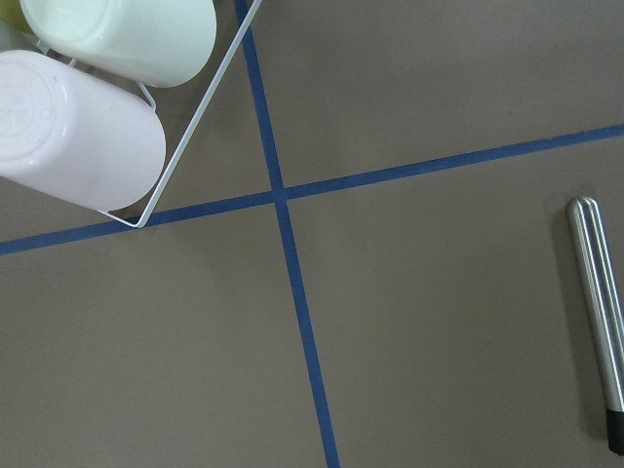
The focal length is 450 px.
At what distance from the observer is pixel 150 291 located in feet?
1.166

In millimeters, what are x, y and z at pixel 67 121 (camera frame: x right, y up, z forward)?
(-107, 51, 198)

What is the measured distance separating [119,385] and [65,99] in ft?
0.775

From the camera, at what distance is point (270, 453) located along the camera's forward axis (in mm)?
357

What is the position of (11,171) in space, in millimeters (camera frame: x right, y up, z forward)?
(-131, 29, 197)

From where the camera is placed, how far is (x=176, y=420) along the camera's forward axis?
0.353 meters

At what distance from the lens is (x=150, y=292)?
1.165 ft

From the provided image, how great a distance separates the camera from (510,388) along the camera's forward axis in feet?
1.225

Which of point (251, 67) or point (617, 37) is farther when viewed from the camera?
point (617, 37)

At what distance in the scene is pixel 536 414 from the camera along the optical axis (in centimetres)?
37.4

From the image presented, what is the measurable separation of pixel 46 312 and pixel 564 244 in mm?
421

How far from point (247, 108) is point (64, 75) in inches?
7.03

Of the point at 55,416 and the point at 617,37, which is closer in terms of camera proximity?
the point at 55,416

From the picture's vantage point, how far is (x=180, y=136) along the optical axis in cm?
36.1

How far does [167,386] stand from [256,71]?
0.260 meters

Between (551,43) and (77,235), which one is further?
(551,43)

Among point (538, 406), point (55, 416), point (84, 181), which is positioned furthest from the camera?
point (538, 406)

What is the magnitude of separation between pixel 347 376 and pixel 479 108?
0.811 feet

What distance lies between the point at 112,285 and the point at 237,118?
0.164 m

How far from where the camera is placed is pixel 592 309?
373mm

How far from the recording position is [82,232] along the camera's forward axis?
1.158ft

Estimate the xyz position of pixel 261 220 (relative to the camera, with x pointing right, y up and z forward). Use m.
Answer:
(-0.041, 0.013, 0.364)

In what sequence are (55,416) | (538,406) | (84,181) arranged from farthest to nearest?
1. (538,406)
2. (55,416)
3. (84,181)
